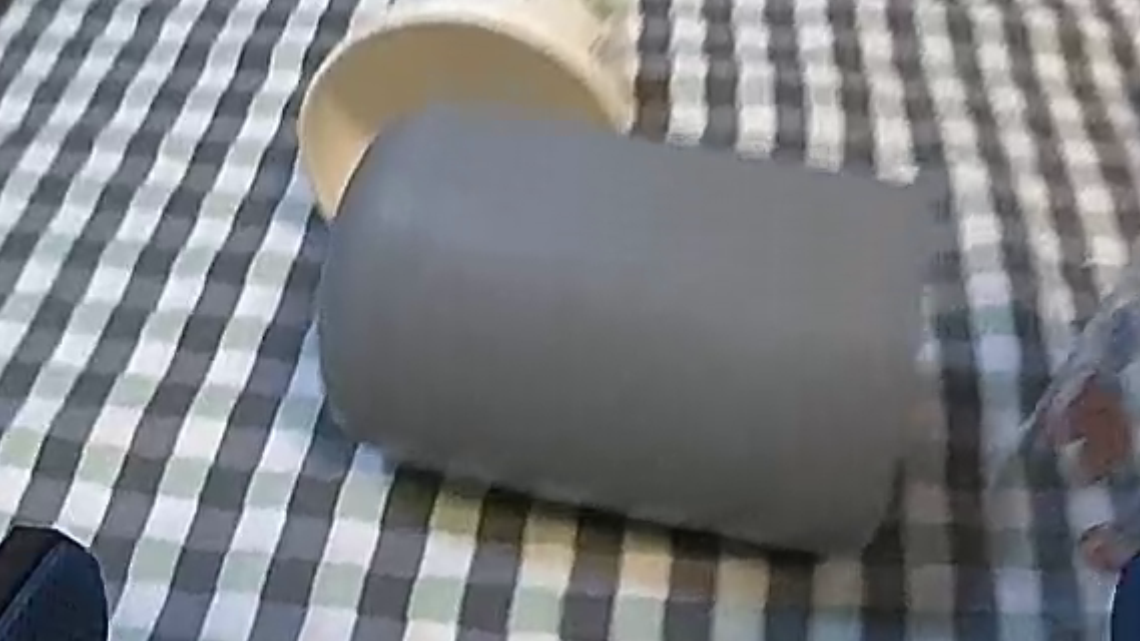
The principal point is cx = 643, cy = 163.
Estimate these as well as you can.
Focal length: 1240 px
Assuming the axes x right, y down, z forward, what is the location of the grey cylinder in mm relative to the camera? -9, 19, 199
